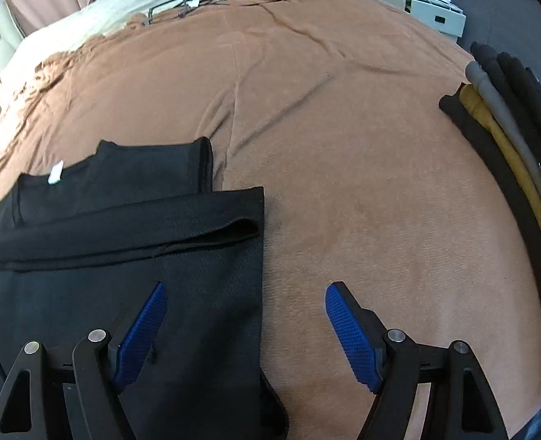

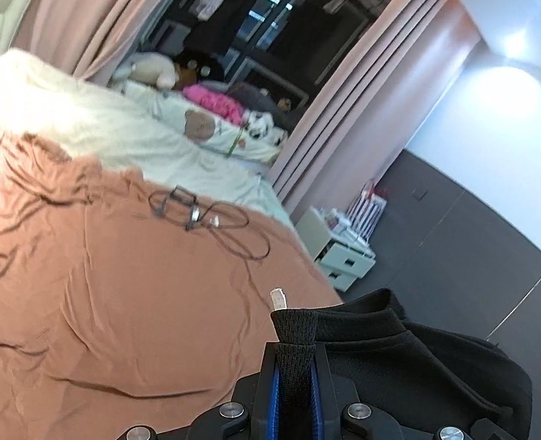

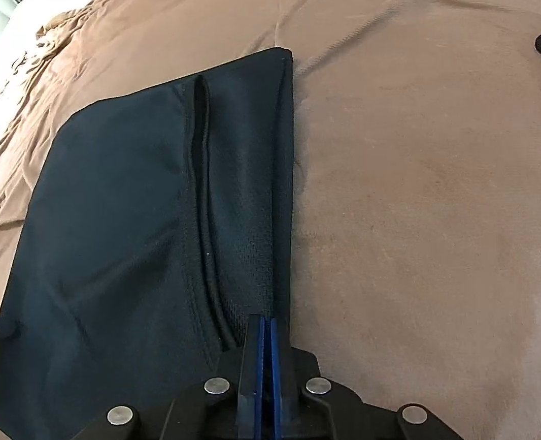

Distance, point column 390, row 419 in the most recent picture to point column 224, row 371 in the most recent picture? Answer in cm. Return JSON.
{"answer_cm": 5.2}
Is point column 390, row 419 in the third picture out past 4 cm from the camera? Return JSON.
{"answer": true}
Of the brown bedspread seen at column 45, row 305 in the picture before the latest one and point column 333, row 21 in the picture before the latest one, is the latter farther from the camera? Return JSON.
{"answer": true}
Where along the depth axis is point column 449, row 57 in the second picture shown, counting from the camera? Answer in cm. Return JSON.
{"answer_cm": 159.5}
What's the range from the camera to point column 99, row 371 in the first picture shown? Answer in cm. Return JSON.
{"answer_cm": 4.9}
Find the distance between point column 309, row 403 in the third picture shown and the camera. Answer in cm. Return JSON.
{"answer_cm": 7.5}
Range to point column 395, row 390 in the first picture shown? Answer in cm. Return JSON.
{"answer_cm": 5.3}
